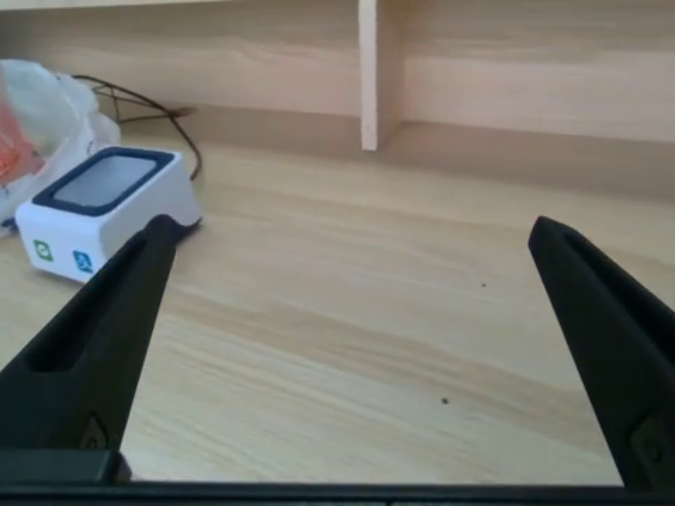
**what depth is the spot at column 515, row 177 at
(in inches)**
around 17.8 inches

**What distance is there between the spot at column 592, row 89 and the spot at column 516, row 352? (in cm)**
around 35.2 centimeters

